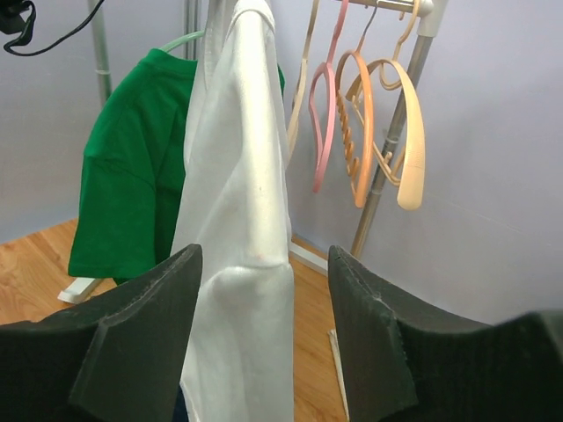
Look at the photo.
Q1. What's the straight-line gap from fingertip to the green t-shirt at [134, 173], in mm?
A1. around 351 millimeters

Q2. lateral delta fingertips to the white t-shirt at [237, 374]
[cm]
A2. 1.2 centimeters to the left

